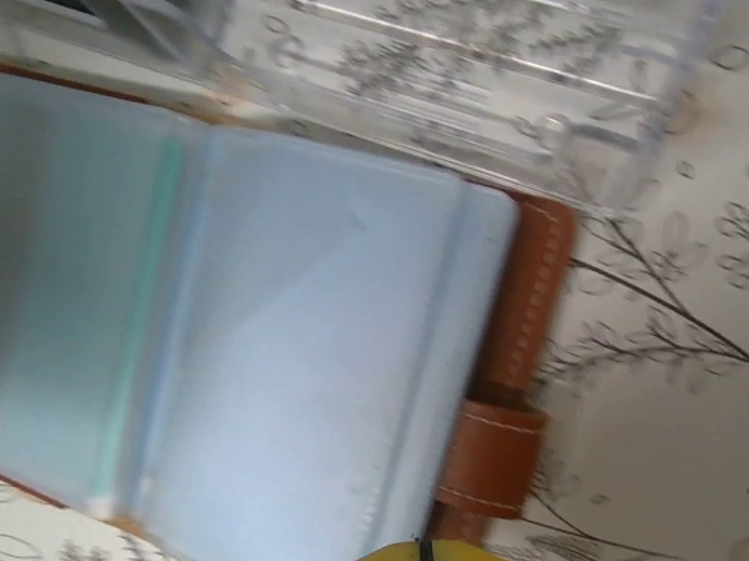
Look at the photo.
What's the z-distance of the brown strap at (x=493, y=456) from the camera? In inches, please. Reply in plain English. The camera is separated from the brown strap at (x=493, y=456) by 4.4 in.
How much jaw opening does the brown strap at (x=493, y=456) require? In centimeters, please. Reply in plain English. A grasp on the brown strap at (x=493, y=456) requires a jaw opening of about 1.7 cm.
